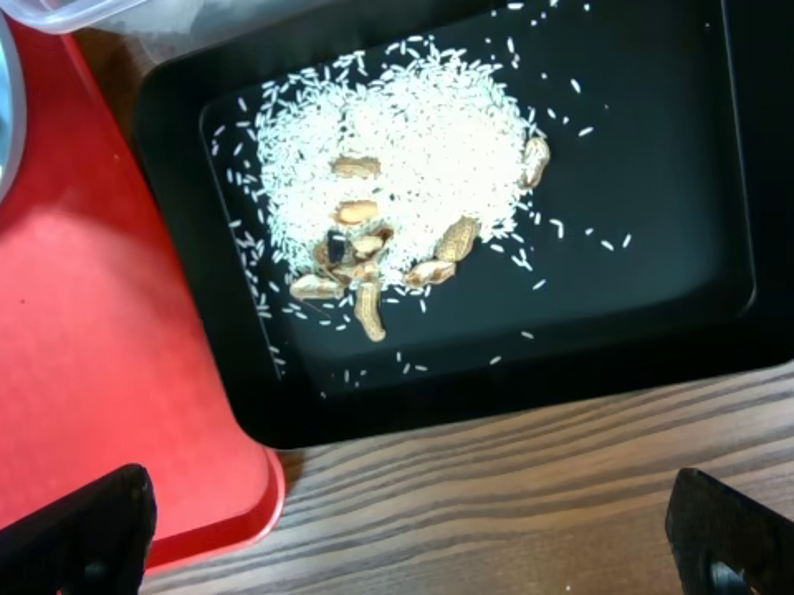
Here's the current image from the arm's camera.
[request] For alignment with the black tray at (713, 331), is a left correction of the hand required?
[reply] No
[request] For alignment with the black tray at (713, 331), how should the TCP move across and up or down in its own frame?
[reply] Right 0.146 m, then down 0.052 m
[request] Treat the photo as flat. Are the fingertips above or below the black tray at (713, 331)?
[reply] Below
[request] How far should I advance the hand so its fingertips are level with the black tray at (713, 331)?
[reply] 0.158 m
